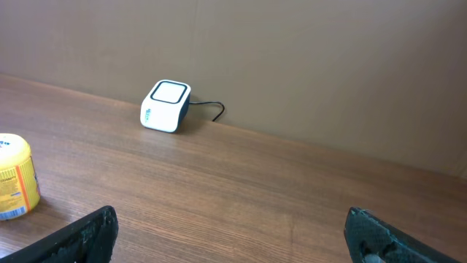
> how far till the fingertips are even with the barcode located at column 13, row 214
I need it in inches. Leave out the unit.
5.4
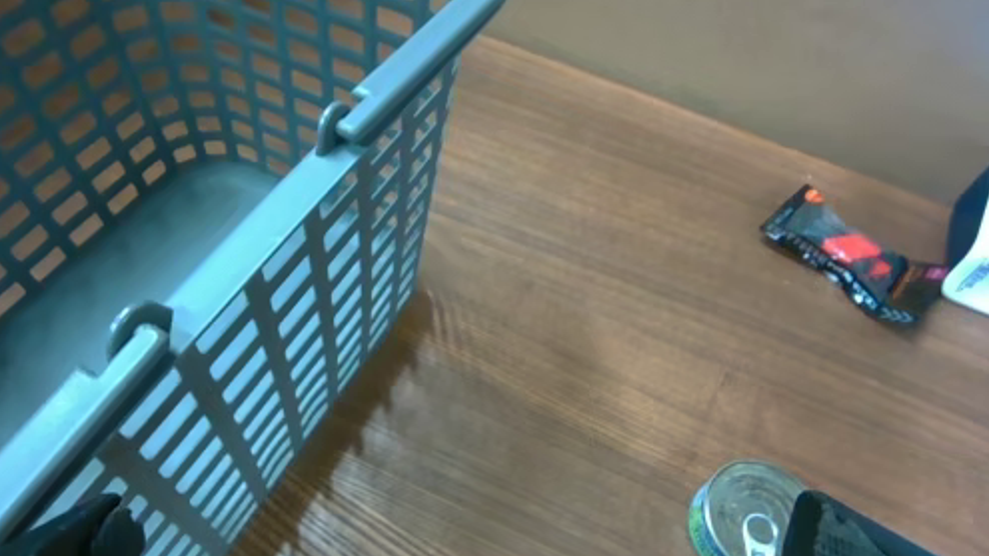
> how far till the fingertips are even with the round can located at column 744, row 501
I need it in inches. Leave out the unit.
9.5
